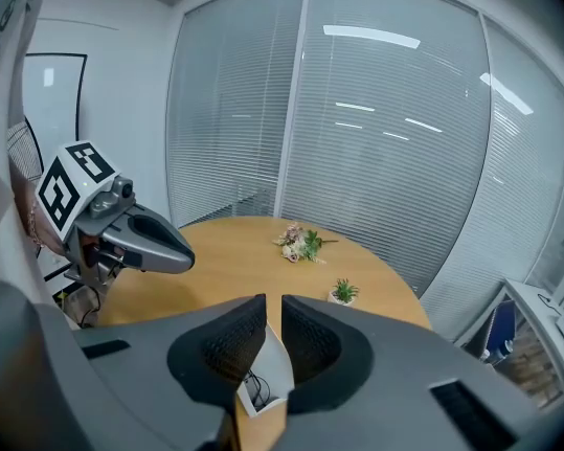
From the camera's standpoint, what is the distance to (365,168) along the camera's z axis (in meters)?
0.73

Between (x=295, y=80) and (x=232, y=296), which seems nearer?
(x=232, y=296)

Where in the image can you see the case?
(268, 378)

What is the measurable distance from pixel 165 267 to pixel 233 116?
1.03m

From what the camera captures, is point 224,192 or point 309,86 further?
point 224,192

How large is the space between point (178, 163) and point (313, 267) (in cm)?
132.9

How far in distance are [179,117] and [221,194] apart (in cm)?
76.0

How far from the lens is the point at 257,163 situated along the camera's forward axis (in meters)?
0.92

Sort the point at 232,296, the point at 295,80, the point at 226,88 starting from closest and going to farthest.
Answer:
1. the point at 232,296
2. the point at 295,80
3. the point at 226,88

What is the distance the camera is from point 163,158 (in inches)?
44.29

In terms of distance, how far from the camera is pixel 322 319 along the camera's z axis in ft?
0.24

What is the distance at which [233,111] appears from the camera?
0.83 m

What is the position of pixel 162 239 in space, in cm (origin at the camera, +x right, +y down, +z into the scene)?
(-15.9, 2.0, 17.8)

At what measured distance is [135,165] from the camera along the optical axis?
2.964 ft

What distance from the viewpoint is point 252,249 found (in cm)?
60.4

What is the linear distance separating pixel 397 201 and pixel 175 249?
0.93 m

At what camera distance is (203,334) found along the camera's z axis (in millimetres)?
53

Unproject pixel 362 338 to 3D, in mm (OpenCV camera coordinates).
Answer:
(34, 47, 55)
